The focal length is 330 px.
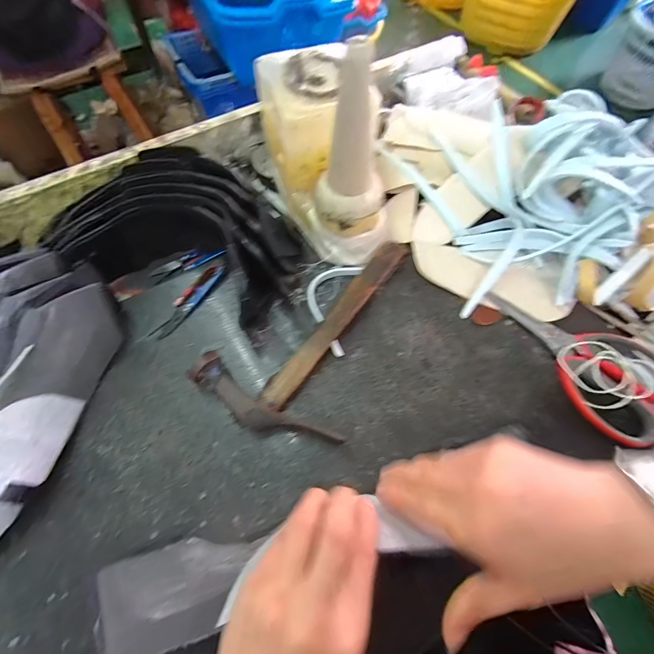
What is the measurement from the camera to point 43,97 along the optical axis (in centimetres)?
90.1

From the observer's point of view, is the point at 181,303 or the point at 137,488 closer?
the point at 137,488

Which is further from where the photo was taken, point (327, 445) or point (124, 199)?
point (124, 199)

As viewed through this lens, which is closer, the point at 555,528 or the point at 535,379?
the point at 555,528

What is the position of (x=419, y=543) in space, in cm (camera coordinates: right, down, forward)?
(5.9, 13.8, 20.7)

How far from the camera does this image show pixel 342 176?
28.8cm

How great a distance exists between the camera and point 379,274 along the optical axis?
0.338 meters

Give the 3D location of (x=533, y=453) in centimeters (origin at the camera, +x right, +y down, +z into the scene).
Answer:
(12.9, 7.9, 20.4)

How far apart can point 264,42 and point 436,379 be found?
3.158ft

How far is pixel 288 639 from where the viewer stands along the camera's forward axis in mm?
154

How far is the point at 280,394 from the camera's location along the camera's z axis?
0.954 feet

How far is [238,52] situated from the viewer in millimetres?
854

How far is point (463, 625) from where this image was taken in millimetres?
174

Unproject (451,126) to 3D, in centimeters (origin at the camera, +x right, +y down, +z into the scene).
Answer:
(15.1, -24.2, 39.3)

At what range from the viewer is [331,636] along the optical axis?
6.05 inches

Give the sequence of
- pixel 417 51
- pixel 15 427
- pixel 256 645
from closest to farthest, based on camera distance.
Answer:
pixel 256 645
pixel 15 427
pixel 417 51

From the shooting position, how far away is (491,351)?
33.4 cm

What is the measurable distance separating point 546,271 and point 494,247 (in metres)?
0.071

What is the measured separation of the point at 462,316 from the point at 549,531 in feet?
0.708

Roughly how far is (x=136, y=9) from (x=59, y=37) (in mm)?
441

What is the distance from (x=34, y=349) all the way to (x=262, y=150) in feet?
1.151

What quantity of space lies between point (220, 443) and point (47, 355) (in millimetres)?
166

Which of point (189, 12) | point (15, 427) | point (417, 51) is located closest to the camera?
point (15, 427)
